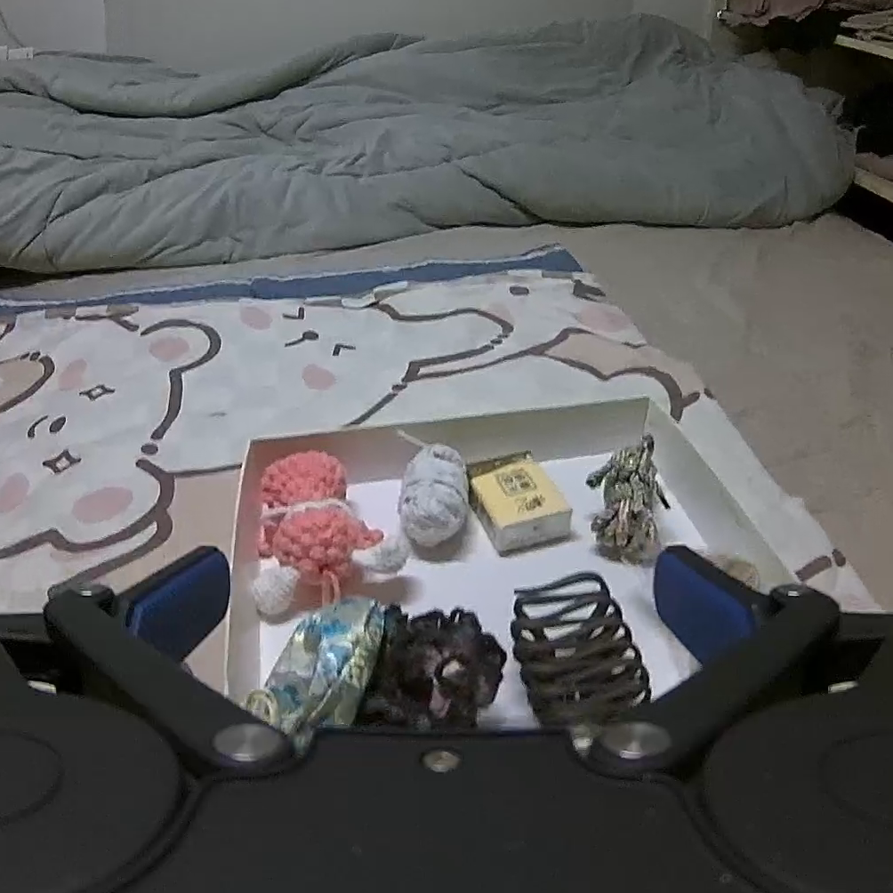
the small yellow box at pixel (519,502) width (real) (centimetres): 5.8
the pink crochet toy at pixel (311,531) depth (from camera) (centimetres): 38.5
sensor-to-small yellow box at pixel (519,502) distance (centimetres): 44.0
